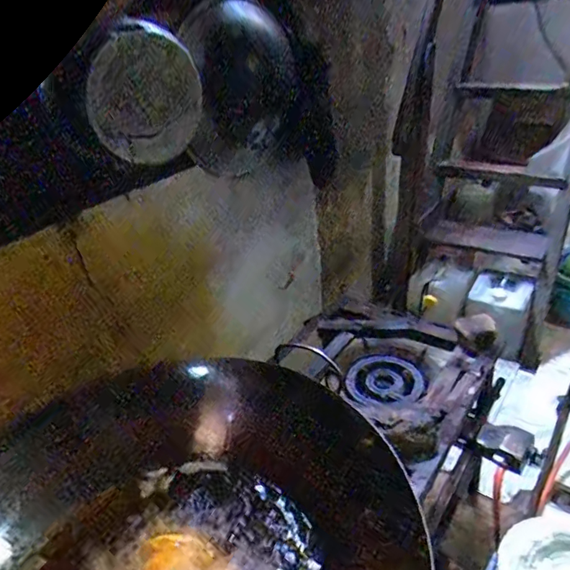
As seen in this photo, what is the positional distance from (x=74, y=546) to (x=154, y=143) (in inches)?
33.02

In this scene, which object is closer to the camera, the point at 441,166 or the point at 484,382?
the point at 484,382

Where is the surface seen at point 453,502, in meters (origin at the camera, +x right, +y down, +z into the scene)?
(0.586, 0.754, 1.659)

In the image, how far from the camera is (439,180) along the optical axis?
7.463ft

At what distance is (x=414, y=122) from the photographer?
1.837 m

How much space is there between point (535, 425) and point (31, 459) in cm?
185.2

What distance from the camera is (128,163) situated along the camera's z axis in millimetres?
1041

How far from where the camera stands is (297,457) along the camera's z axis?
1.052m

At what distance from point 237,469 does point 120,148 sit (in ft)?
2.420

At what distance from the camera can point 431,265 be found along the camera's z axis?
2621 mm

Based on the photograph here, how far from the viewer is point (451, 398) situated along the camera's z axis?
1321 mm

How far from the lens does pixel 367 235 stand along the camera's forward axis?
2.343m

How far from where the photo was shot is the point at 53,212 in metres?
1.066

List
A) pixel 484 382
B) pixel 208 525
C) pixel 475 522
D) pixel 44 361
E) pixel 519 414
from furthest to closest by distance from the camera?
pixel 519 414 > pixel 475 522 > pixel 484 382 > pixel 44 361 > pixel 208 525

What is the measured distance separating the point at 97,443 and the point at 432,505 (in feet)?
3.790

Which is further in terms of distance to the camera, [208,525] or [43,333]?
[43,333]

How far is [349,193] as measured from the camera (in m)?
2.034

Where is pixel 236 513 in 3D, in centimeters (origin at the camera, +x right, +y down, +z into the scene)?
(-10.0, 47.1, 98.2)

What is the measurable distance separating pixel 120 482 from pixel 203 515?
8.33 inches

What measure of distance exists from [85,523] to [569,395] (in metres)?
1.951

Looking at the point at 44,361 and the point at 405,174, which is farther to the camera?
the point at 405,174

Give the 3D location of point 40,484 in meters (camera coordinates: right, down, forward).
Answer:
(-0.517, 0.420, 1.008)

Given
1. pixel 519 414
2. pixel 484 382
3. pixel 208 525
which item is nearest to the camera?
pixel 208 525
